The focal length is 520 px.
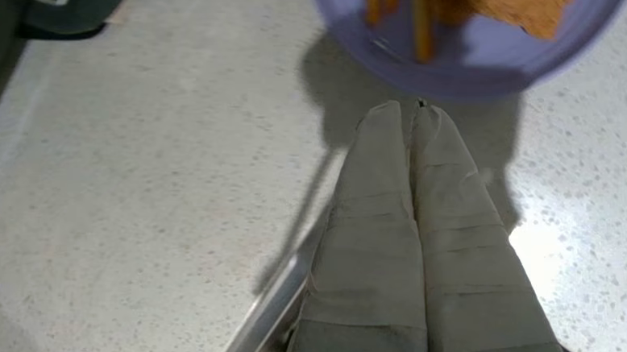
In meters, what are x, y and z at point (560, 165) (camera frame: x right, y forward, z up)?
(0.152, 0.309, 0.006)

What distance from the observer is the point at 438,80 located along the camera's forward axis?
309 millimetres

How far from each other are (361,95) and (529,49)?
10.6 centimetres

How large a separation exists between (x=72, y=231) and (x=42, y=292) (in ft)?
0.184

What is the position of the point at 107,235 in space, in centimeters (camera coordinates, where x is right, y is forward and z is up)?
(-14.6, 38.3, -4.2)

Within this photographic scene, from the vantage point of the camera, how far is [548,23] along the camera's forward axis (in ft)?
0.975

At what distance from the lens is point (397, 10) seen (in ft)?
1.057

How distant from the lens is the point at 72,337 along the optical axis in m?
0.403

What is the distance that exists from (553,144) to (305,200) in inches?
6.27

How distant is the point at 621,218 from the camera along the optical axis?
0.994 ft

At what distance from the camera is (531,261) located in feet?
1.039

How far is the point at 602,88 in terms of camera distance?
0.976 feet

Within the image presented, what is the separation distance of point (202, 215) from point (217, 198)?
1.7 centimetres

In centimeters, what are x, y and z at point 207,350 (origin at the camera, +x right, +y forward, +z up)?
(-7.3, 37.5, -12.2)

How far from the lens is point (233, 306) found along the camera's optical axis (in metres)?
0.365

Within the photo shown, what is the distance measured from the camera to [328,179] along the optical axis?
336 millimetres

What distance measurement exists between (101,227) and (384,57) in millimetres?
233

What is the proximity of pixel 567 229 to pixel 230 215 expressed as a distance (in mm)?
217
